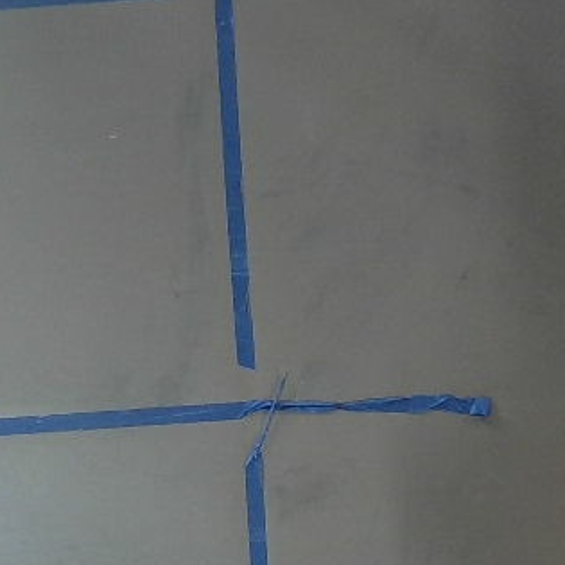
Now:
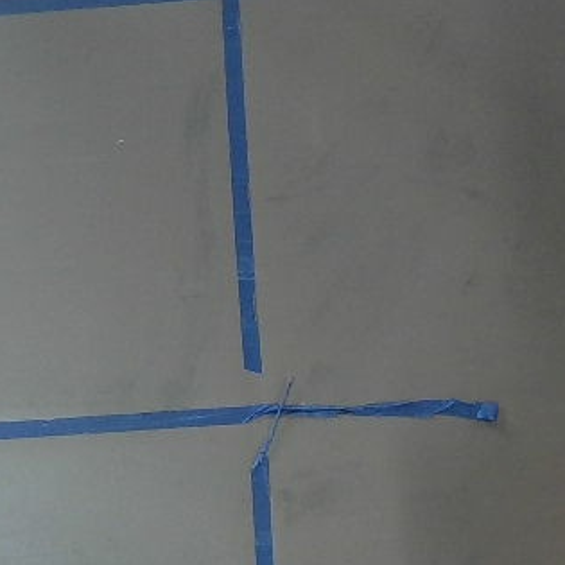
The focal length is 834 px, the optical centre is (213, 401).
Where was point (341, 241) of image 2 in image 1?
[335, 237]
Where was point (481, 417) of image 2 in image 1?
[475, 412]
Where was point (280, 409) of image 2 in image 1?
[274, 405]
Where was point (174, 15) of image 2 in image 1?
[167, 10]
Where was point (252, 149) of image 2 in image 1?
[245, 145]
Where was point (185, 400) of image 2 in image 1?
[179, 397]
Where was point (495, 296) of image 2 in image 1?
[489, 292]
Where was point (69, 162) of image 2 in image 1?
[62, 158]
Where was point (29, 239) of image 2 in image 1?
[22, 235]
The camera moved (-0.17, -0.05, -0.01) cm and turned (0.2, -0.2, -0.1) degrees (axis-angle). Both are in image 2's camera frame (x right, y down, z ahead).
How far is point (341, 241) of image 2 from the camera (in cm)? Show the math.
In image 1: (335, 237)
Lens distortion: small
Without the rotation = (335, 237) rotated by (-0.2, 0.2, 0.1) degrees = (338, 240)
Parallax in x = 338 − 341 = -3 px, too small to triangulate
Depth ≈ 46.3 cm
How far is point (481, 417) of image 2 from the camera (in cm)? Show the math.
In image 1: (475, 412)
Lens distortion: small
Without the rotation = (475, 412) rotated by (-0.2, 0.2, 0.1) degrees = (478, 415)
Parallax in x = 478 − 481 = -3 px, too small to triangulate
Depth ≈ 46.3 cm
